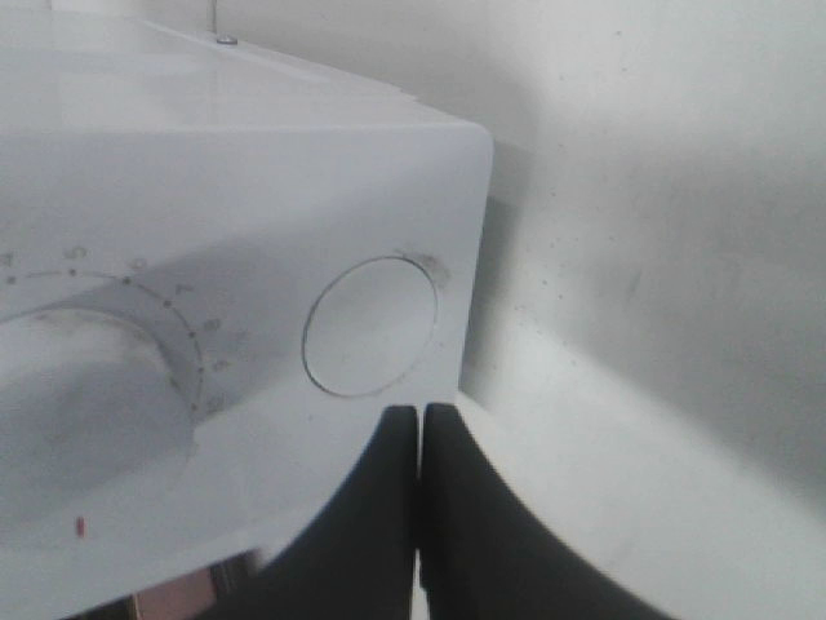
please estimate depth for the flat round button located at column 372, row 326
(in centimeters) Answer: 14.5 cm
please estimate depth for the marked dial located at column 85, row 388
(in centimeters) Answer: 9.7 cm
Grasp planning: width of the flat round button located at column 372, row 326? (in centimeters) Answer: 3.5 cm
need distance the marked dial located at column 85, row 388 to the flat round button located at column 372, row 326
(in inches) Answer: 2.5 in
